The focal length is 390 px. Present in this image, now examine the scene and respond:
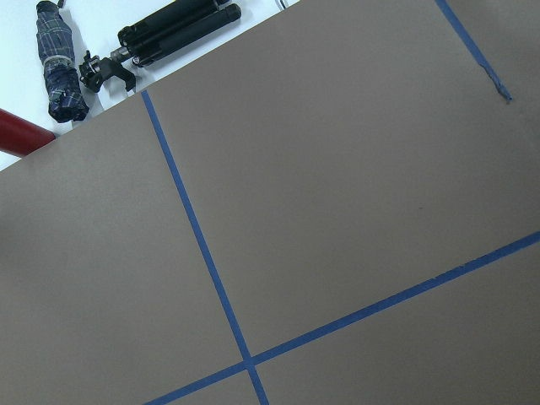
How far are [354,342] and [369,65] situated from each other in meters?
0.34

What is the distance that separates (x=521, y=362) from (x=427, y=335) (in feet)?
0.31

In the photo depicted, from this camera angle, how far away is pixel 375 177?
46.8cm

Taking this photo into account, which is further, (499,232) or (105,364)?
(105,364)

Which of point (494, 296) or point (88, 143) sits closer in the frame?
point (494, 296)

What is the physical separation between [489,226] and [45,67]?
2.359ft

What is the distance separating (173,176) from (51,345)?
28.3cm

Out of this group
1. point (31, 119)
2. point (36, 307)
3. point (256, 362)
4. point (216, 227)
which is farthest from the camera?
point (31, 119)

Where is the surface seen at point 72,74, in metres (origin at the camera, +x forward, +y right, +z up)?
(0.677, -0.341, 0.225)

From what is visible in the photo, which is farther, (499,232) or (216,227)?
(216,227)

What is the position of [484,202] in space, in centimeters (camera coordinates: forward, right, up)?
(43.5, 23.8, 0.2)

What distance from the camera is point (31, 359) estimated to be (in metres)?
0.53

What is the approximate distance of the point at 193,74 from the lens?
54.8 cm

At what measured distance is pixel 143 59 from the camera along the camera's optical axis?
65.4 centimetres

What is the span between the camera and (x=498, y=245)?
42.6 cm

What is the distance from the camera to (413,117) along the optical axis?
0.47 meters

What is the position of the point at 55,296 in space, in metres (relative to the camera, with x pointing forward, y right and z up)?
(0.542, -0.297, -0.127)

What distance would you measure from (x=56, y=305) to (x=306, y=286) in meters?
0.35

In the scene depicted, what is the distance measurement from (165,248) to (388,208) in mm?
286

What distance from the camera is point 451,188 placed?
0.45 m

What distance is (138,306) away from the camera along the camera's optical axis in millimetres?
511

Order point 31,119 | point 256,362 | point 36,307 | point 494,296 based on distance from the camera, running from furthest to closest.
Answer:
point 31,119
point 36,307
point 256,362
point 494,296

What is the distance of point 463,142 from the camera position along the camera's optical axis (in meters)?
0.45
